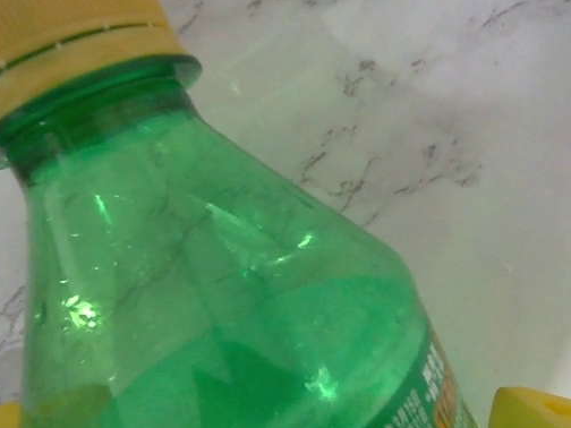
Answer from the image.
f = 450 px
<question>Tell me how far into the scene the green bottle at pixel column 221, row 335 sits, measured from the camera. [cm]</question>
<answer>6</answer>
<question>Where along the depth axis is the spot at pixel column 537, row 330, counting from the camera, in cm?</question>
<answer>10</answer>
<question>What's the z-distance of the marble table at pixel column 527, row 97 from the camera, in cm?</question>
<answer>9</answer>
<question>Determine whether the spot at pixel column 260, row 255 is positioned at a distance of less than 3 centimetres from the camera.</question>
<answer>no</answer>
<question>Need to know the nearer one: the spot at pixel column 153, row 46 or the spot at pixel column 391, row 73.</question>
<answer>spot at pixel column 153, row 46</answer>
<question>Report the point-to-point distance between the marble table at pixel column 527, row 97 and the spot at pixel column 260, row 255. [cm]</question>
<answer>7</answer>
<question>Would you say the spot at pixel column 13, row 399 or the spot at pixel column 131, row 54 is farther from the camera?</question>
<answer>spot at pixel column 13, row 399</answer>
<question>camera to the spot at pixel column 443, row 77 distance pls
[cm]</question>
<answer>9</answer>
